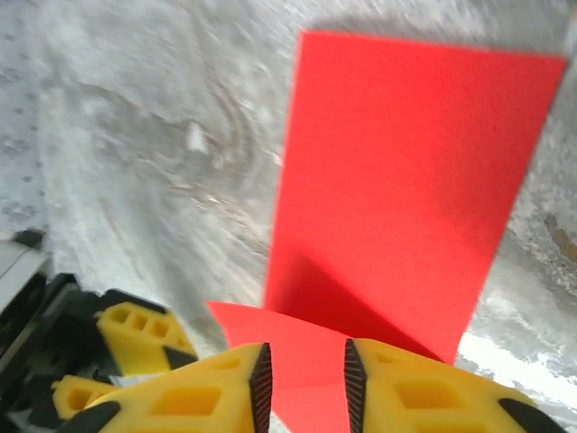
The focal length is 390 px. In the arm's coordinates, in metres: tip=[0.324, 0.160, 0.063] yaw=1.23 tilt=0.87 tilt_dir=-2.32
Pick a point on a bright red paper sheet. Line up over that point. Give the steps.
Bright red paper sheet: pixel (414, 135)
Where the gripper would land: (427, 300)
Gap right in the picture ≈ -0.005 m
Gap up in the picture ≈ 0.054 m
Picture right, in the arm's axes = (cos(yaw), sin(yaw)) = (cos(1.23), sin(1.23)) = (0.334, 0.942)
Picture up, in the arm's axes = (-sin(yaw), cos(yaw)) = (-0.942, 0.334)
Move = gap right * picture right + gap up * picture up = -0.005 * (0.334, 0.942) + 0.054 * (-0.942, 0.334) = (-0.053, 0.013) m
Target = tip + move = (0.324, 0.160) + (-0.053, 0.013) = (0.271, 0.173) m
Length of the move = sqrt((-0.053)^2 + 0.013^2) = 0.055 m
Lined up to begin with (within 0.02 m)? 0.055 >= 0.02, so no
